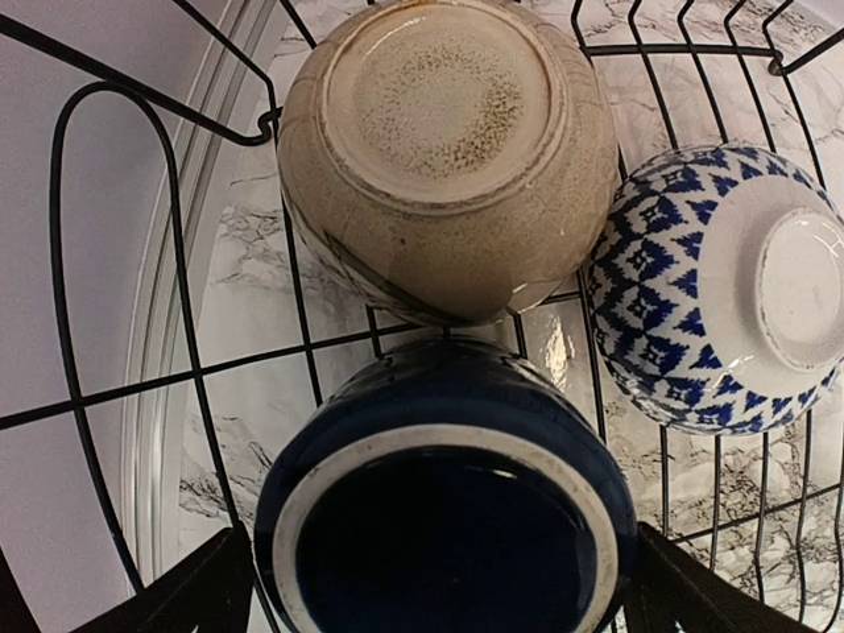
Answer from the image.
Find: distance between gripper tips and the blue patterned bowl at [716, 269]. Give it in meters.
Answer: 0.106m
